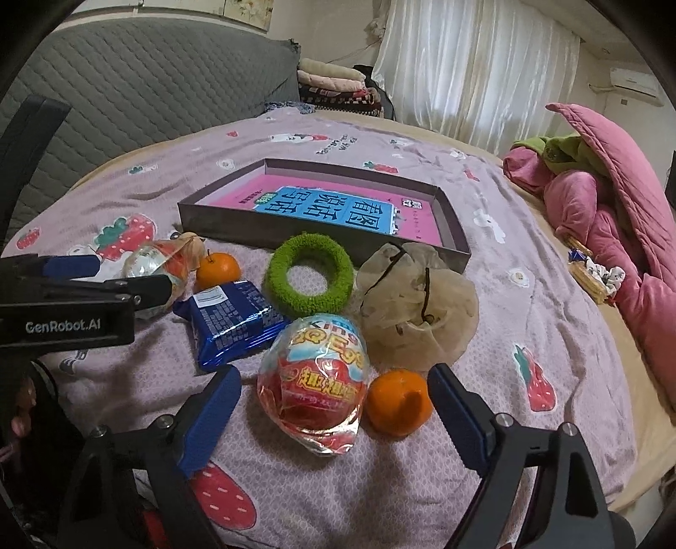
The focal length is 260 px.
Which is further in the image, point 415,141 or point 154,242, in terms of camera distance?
point 415,141

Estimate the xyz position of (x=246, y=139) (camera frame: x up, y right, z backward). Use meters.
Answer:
(0.417, -0.237, -0.572)

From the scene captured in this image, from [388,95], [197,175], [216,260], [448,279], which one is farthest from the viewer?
[388,95]

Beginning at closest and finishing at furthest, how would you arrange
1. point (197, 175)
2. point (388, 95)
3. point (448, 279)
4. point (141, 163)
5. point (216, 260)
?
point (448, 279), point (216, 260), point (197, 175), point (141, 163), point (388, 95)

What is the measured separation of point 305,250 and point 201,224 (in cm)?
12.5

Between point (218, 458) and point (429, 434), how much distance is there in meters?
0.12

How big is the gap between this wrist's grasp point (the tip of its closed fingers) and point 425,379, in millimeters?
64

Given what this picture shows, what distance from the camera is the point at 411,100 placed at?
2.02 m

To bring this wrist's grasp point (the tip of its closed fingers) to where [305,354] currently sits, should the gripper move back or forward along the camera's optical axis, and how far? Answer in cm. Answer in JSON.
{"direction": "back", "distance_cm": 1.9}

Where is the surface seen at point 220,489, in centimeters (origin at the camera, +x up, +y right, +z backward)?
(-10.7, -6.4, -10.2)

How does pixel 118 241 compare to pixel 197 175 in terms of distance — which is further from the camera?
pixel 197 175

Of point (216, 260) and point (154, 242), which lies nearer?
point (154, 242)

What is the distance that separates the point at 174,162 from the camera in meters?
0.43

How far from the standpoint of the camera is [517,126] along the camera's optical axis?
183.5 centimetres

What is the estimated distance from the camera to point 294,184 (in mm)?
381

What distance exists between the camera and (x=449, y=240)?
10.54 inches

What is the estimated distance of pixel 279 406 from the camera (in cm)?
10.4

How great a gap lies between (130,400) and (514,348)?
0.919ft

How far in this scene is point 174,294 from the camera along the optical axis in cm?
16.5

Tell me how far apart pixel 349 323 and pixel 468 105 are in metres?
2.96

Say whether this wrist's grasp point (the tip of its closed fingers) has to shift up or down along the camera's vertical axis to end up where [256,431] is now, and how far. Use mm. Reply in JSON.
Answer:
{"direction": "down", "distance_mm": 38}

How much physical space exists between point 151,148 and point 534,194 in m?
1.28

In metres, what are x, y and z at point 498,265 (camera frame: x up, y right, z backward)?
(0.038, 0.202, -0.277)

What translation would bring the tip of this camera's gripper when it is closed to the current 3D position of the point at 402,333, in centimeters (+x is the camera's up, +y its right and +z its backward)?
(1.4, 3.8, -2.1)

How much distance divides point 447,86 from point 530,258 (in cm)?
271.3

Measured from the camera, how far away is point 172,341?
0.15 meters

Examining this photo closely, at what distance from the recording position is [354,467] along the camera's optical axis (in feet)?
0.38
